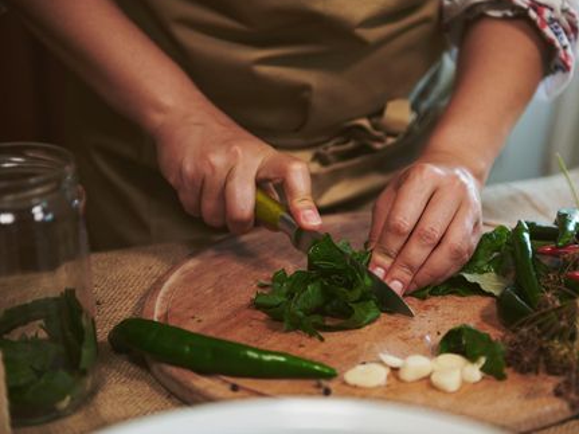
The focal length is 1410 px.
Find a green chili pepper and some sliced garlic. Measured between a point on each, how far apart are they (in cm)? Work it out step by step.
Green chili pepper: at (211, 354), depth: about 89.6 cm
Sliced garlic: at (367, 375), depth: about 89.2 cm
Difference across the image: about 10.0 cm
Depth difference = 89.6 - 89.2 = 0.4 cm
Total distance = sqrt(difference across the image^2 + depth difference^2) = sqrt(10.0^2 + 0.4^2) = 10.0 cm
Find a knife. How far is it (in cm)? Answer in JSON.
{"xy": [309, 238], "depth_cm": 98.7}
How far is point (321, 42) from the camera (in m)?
1.14
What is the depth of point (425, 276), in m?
0.99
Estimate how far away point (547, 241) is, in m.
1.06
